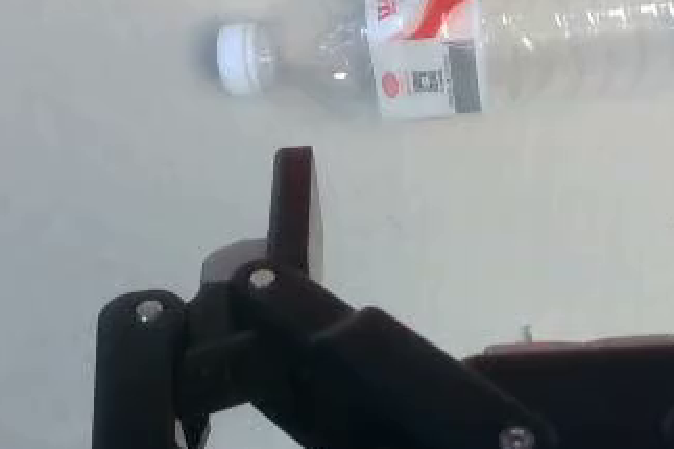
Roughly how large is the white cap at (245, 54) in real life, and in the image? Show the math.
True size ~ 3.2 cm
Edge pixels: (245, 21), (245, 95)
Apparent size = 95 - 21 = 74 px
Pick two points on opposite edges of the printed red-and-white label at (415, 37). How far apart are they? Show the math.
True size ~ 4.7 cm
Edge pixels: (367, 40), (475, 34)
Apparent size = sqrt((475 - 367)**2 + (40 - 34)**2) = 108 px
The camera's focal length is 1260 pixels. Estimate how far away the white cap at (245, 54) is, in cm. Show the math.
Depth = focal length * true size / apparent size = 1260 * 3.2 / 74 = 54.5 cm
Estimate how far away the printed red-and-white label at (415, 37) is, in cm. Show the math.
Depth = focal length * true size / apparent size = 1260 * 4.7 / 108 = 54.8 cm
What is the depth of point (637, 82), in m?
0.624
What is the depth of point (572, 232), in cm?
67.9
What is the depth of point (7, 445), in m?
0.774
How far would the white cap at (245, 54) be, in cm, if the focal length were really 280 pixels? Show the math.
Depth = focal length * true size / apparent size = 280 * 3.2 / 74 = 12.1 cm
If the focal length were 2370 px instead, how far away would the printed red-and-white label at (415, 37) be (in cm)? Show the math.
Depth = focal length * true size / apparent size = 2370 * 4.7 / 108 = 103.1 cm
